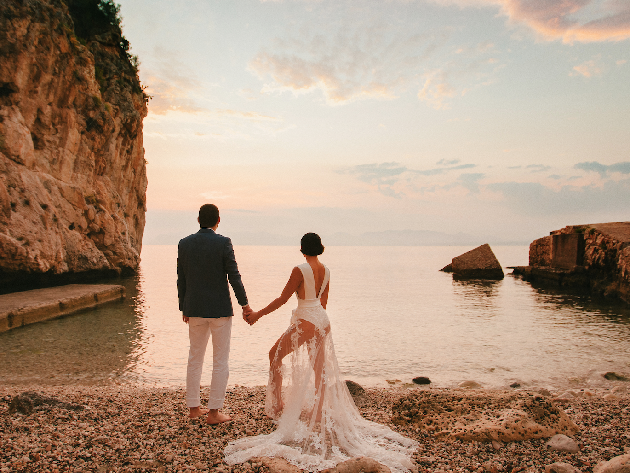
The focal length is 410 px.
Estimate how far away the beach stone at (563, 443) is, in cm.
417.6
